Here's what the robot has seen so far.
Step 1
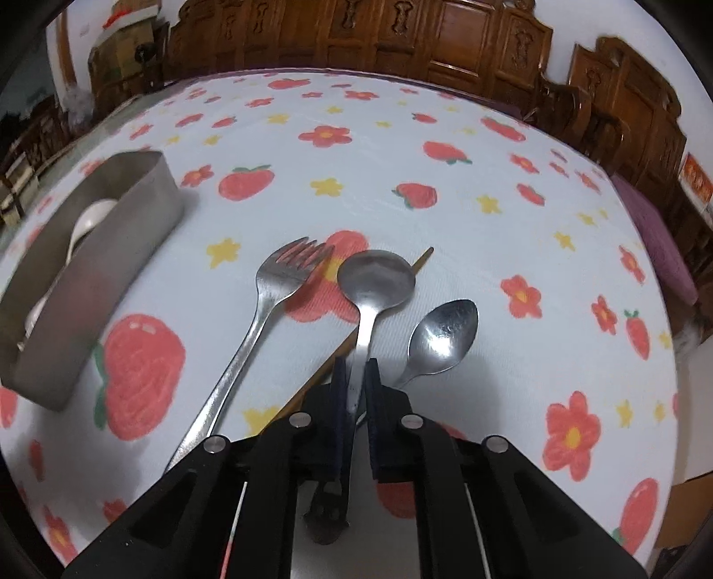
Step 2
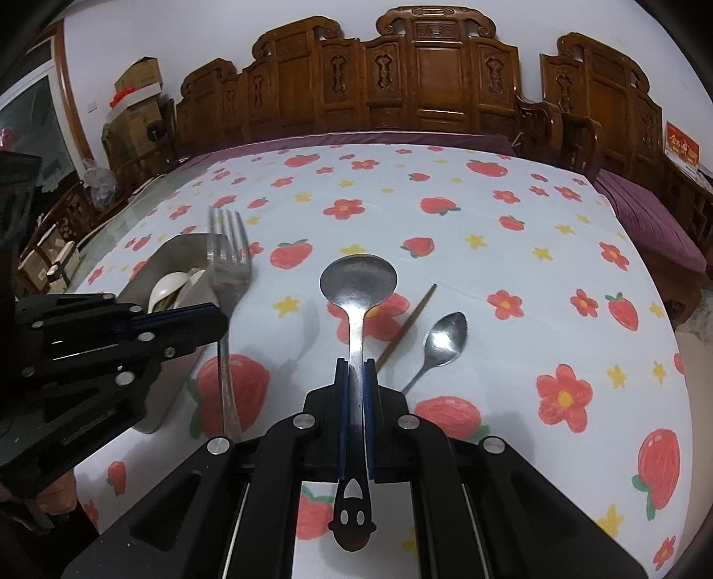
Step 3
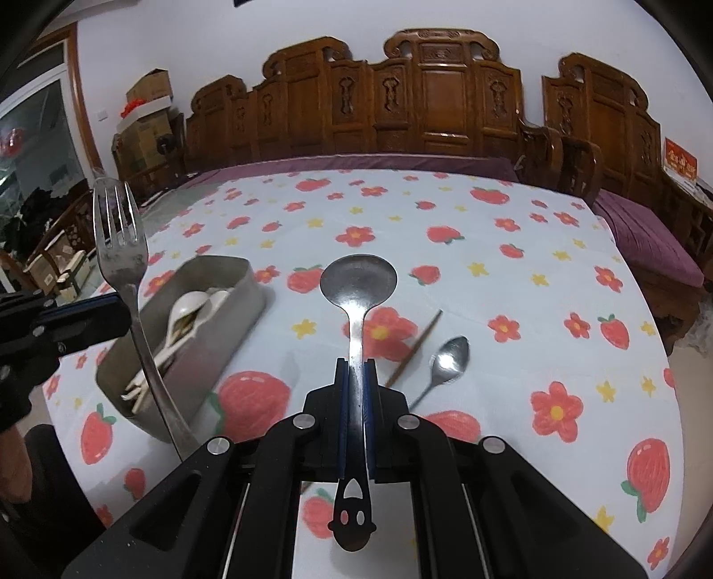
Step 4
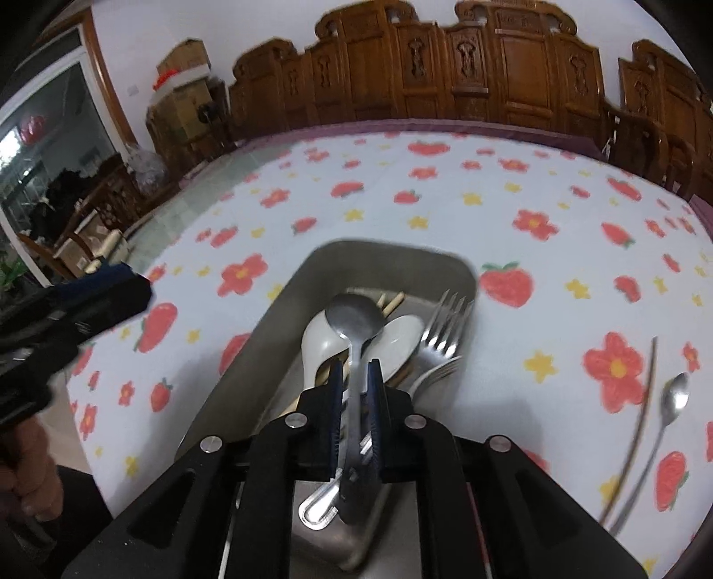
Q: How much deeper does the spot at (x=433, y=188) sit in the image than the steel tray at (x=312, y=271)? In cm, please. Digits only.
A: 13.0
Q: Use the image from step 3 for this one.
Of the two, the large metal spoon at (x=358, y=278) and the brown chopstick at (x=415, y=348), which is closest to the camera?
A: large metal spoon
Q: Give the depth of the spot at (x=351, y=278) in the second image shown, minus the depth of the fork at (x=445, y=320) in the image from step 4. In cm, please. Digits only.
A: -2.7
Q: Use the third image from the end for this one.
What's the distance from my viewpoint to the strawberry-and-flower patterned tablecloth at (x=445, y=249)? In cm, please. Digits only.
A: 27.7
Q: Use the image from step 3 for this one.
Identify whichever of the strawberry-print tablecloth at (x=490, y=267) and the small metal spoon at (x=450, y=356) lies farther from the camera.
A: strawberry-print tablecloth
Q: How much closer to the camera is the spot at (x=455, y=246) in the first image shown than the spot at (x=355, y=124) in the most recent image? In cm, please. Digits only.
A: 92.3
